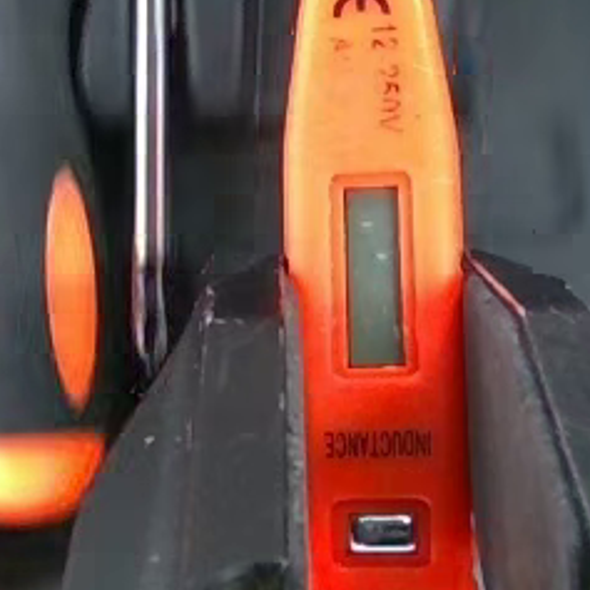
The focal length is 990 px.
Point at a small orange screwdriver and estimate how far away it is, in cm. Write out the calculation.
Pixel: (357, 133)
Edge pixels: (285, 250), (462, 242)
Size in the image = √((462 - 285)² + (250 - 242)²) = 177 px
True size ≈ 1.6 cm
Depth = focal length × true size / size in the image = 990 × 1.6 / 177 = 8.9 cm
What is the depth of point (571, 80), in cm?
14.5
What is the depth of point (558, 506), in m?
0.063
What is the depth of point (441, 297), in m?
0.089
